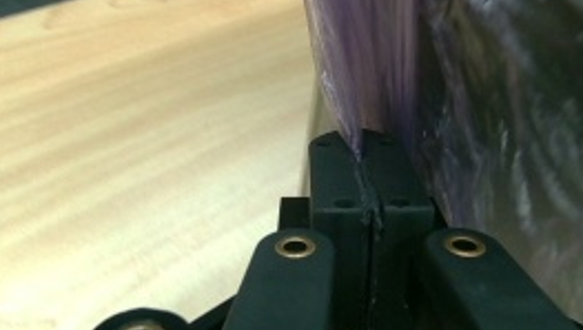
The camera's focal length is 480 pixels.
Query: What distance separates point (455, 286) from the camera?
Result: approx. 6.5 cm
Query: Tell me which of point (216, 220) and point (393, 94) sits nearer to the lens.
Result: point (393, 94)
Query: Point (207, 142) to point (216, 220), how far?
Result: approx. 4.7 cm
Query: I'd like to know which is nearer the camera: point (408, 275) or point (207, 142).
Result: point (408, 275)
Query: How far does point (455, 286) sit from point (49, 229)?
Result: approx. 20.5 cm
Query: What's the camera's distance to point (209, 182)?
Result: approx. 24.9 cm
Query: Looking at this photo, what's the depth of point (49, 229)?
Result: approx. 22.2 cm
